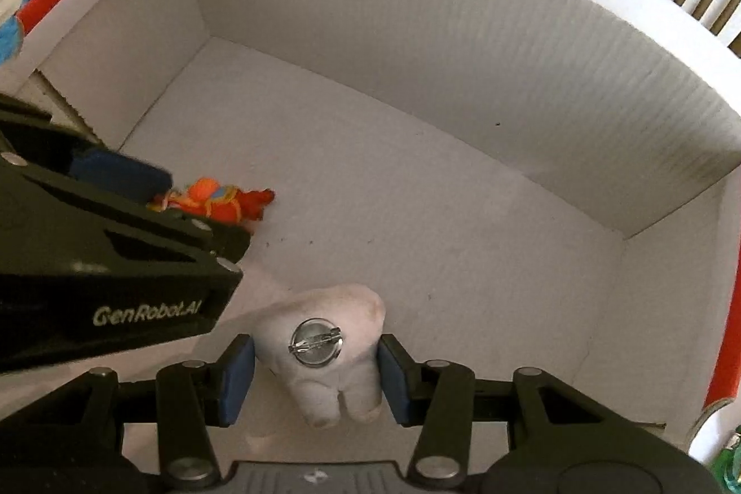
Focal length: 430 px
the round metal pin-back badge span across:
0.014m
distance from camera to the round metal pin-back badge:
0.117m
